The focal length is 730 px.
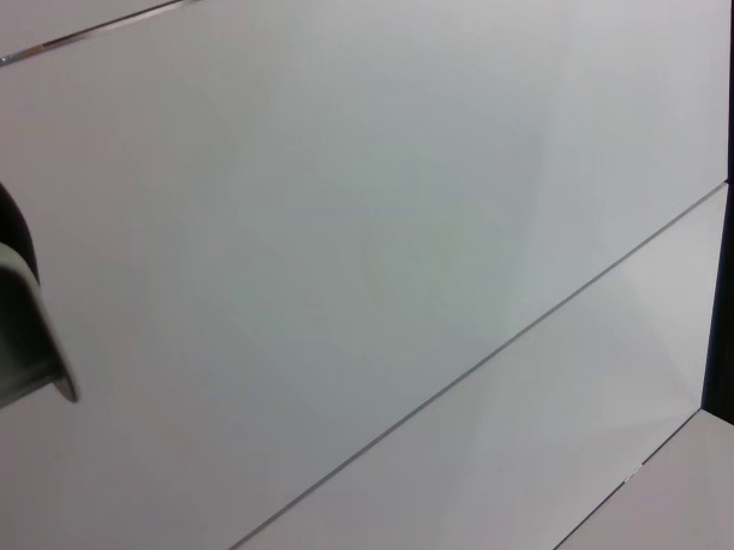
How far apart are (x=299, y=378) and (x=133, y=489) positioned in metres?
0.144

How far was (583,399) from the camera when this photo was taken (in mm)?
834

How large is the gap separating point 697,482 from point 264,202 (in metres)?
0.752

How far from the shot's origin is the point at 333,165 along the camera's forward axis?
537mm

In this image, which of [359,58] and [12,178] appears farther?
[359,58]

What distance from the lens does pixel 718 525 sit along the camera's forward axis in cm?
92.5

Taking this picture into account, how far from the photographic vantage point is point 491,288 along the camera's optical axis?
2.248 ft

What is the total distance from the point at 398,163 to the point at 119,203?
0.221 m

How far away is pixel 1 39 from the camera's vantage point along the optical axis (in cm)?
39.3

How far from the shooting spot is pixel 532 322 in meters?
0.740

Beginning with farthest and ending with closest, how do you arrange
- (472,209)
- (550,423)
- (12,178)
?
(550,423), (472,209), (12,178)

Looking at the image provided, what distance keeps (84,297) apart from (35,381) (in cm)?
28.4

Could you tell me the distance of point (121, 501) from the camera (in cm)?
50.4

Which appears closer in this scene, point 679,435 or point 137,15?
point 137,15

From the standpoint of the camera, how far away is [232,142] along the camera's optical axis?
483 mm

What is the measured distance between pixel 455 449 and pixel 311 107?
374 mm

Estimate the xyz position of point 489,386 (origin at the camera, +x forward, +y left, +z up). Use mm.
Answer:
(723, -121, -110)

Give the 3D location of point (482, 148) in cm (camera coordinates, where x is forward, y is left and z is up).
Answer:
(62.6, -9.8, 10.8)

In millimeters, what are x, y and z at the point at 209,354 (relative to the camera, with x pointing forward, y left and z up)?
(515, 111, -57)

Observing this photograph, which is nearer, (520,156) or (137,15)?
(137,15)

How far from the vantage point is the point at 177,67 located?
44.9 cm

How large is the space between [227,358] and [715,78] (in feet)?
2.053

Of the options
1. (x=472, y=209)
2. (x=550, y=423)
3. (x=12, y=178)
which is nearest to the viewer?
(x=12, y=178)
